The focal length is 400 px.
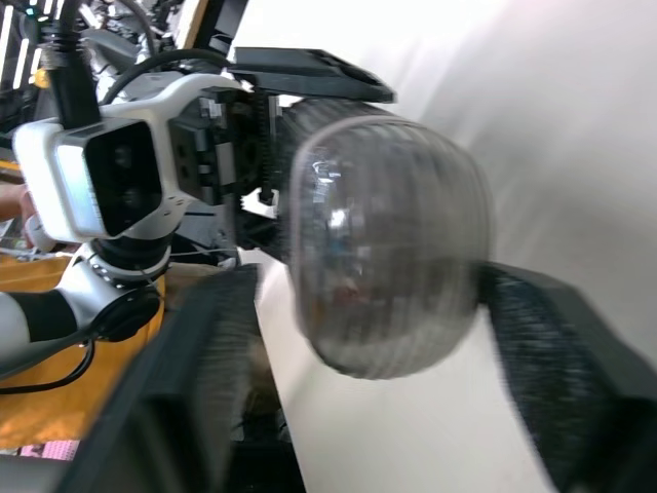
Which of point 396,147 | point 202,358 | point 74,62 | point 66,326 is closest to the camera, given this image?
point 202,358

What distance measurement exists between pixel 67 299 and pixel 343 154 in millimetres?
343

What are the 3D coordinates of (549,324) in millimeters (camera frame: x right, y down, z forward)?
(39, 13, 71)

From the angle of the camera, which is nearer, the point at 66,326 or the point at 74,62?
the point at 74,62

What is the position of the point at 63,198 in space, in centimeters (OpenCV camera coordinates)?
(-10.5, -1.9, 15.6)

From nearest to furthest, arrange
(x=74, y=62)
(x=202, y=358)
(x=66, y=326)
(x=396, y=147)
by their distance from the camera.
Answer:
(x=202, y=358)
(x=396, y=147)
(x=74, y=62)
(x=66, y=326)

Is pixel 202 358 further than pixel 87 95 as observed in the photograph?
No

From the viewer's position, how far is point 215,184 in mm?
194

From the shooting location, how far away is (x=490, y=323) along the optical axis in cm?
9.1

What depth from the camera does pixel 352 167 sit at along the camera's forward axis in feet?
0.282

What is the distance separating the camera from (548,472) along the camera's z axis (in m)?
0.072

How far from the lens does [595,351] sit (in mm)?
63

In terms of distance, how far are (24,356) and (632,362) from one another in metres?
0.395

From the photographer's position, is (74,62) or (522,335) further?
(74,62)

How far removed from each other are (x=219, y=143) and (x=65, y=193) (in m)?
0.066

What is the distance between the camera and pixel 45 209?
16.0 cm

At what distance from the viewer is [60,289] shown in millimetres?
341

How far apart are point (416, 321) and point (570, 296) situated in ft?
0.109

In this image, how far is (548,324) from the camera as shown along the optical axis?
0.231ft

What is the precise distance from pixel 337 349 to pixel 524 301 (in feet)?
0.141

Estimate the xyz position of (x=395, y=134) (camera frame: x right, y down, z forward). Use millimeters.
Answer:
(15, -26, 93)

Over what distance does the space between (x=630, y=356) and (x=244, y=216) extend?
0.184 m

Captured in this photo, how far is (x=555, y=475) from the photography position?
0.070m
